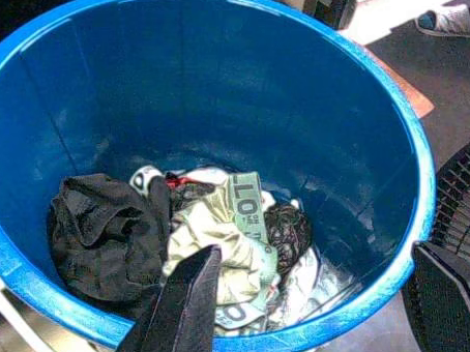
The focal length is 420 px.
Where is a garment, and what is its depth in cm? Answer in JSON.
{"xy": [107, 230], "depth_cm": 34.1}
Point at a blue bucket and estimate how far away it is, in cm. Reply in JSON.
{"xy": [172, 77], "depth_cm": 40.6}
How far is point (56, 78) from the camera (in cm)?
31.9
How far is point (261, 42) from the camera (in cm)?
38.1
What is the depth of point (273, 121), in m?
0.449
